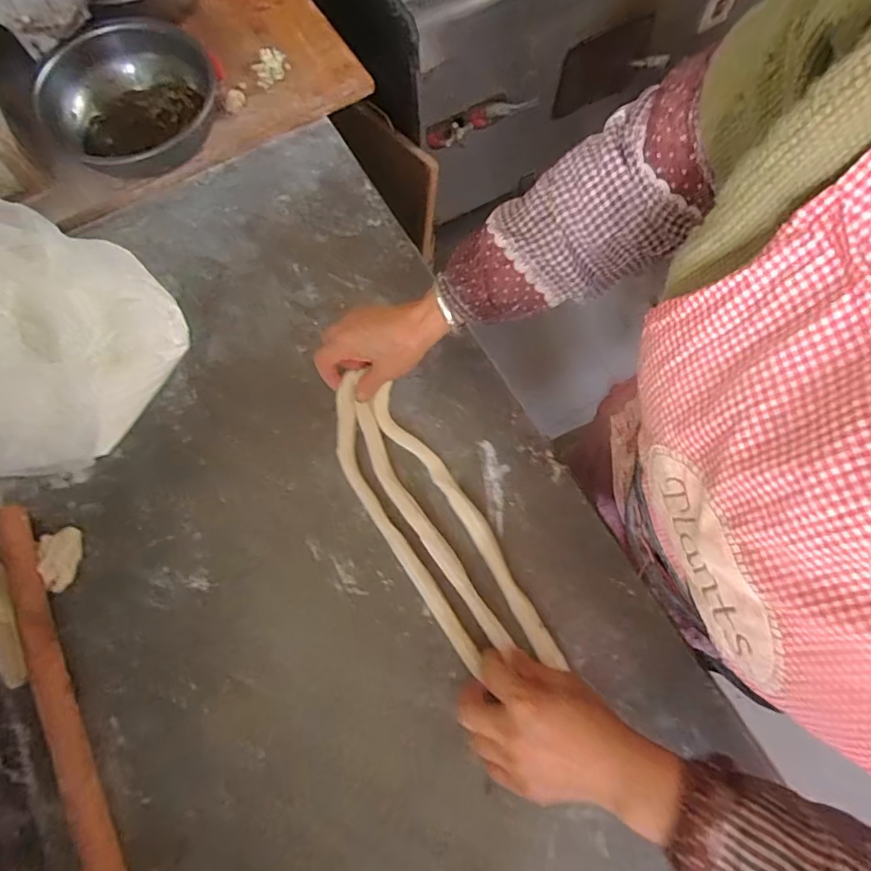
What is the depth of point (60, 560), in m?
0.52
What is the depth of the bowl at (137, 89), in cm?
66.2
